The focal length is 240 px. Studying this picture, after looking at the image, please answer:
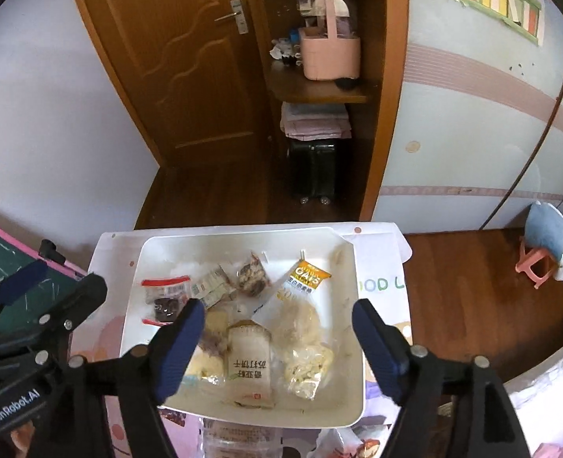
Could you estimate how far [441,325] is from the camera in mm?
846

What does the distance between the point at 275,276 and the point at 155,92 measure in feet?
4.32

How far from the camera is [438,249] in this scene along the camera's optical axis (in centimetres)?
104.4

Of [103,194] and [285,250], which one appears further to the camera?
[103,194]

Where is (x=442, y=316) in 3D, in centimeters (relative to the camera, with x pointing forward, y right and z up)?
(86.6, 73.7, -39.2)

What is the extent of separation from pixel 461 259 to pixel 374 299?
40.73 inches

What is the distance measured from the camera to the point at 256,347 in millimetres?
294

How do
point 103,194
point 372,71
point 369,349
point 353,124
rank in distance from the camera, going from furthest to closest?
point 103,194
point 353,124
point 372,71
point 369,349

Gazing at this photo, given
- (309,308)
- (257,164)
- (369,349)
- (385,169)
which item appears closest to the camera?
(369,349)

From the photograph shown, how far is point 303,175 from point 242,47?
71.6 cm

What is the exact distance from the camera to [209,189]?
1.43m

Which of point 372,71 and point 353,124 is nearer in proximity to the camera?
point 372,71

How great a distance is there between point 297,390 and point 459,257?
46.26 inches

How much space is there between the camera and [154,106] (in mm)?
1158

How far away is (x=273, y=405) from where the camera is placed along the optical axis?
258mm

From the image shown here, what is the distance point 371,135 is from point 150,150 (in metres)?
1.41

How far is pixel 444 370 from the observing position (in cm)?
5.9

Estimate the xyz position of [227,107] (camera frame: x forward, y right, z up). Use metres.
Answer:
(1.210, -0.297, 0.686)

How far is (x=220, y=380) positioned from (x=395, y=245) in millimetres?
346

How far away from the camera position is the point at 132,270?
16.42 inches

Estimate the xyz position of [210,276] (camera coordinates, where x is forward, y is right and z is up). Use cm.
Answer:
(36.1, -11.0, -7.3)

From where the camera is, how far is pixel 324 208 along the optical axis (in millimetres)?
1249

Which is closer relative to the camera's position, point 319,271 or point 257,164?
point 319,271
